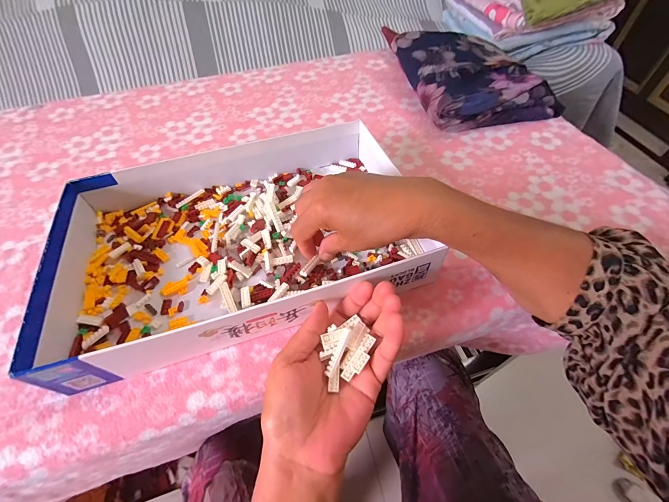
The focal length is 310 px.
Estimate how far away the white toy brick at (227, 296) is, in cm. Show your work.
Endpoints: (221, 282), (233, 312)
Physical size ≈ 3.2 cm
Size in pixels = √((233 - 221)² + (312 - 282)²) = 32 px
Depth = focal length · physical size / size in pixels = 310 · 3.2 / 32 = 31.0 cm
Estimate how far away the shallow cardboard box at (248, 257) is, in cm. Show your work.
Endpoints: (10, 377), (443, 246)
Physical size ≈ 49.9 cm
Size in pixels = √((443 - 10)² + (377 - 246)²) = 452 px
Depth = focal length · physical size / size in pixels = 310 · 49.9 / 452 = 34.2 cm
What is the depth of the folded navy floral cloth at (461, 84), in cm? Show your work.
Endpoints: (382, 27), (563, 110)
Physical size ≈ 33.6 cm
Size in pixels = √((563 - 382)² + (110 - 27)²) = 199 px
Depth = focal length · physical size / size in pixels = 310 · 33.6 / 199 = 52.3 cm
